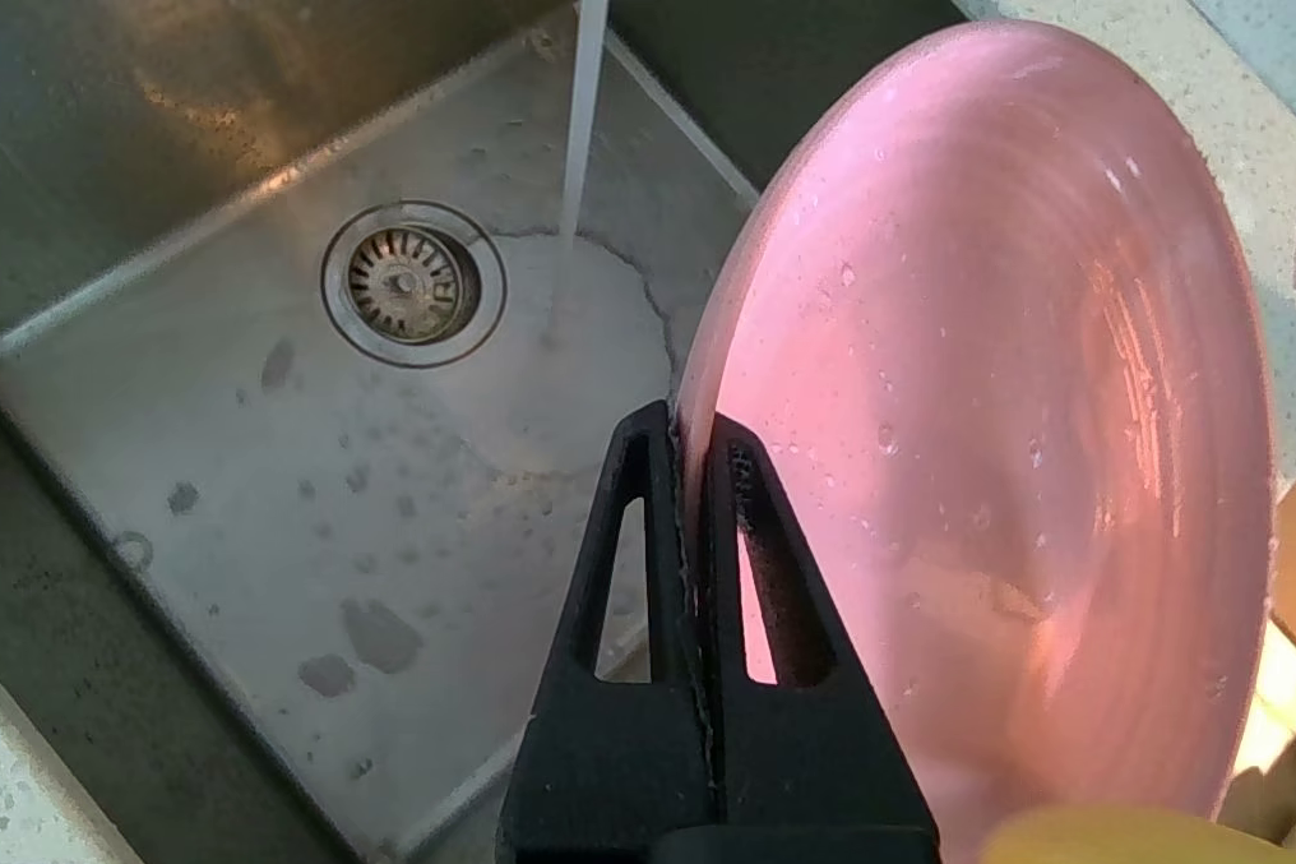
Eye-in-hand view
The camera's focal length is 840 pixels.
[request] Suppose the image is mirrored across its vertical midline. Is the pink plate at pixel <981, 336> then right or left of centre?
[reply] left
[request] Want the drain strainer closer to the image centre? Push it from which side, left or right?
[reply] left
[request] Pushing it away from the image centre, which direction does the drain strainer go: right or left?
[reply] left
